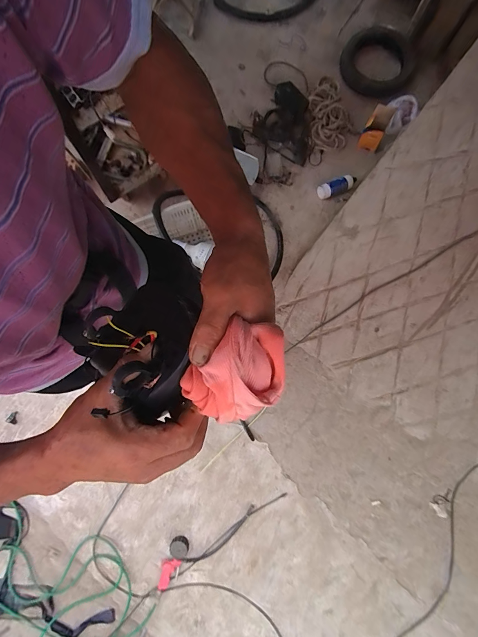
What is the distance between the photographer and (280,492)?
123.4cm

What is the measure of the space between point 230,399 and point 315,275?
118.2cm

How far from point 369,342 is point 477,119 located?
1019 mm

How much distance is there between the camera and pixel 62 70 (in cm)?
27.7

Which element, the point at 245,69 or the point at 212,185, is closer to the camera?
the point at 212,185

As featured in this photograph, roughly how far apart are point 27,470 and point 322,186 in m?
1.533

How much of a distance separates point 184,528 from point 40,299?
1.233 metres

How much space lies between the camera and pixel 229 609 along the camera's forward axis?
3.902 ft

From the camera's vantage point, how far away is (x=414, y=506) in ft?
4.031

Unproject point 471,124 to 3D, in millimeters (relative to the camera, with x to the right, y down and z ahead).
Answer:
(957, -798, 1324)

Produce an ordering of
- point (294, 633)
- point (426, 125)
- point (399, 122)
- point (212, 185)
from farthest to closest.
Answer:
1. point (399, 122)
2. point (426, 125)
3. point (294, 633)
4. point (212, 185)

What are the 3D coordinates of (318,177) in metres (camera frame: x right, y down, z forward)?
(0.381, -0.672, 1.535)

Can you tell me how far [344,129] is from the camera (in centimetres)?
156.6

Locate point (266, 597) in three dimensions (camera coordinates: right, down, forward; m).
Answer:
(0.102, 1.031, 1.188)

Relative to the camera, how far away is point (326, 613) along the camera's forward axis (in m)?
1.177

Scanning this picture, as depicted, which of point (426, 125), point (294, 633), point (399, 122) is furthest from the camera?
point (399, 122)

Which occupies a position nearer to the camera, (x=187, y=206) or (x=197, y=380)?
(x=197, y=380)

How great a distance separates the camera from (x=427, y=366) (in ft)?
4.315

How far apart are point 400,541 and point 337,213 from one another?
4.329 ft

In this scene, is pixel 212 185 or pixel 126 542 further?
pixel 126 542

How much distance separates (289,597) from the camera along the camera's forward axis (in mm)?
1191

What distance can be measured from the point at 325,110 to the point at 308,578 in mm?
2029

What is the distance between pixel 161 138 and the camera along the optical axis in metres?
0.326
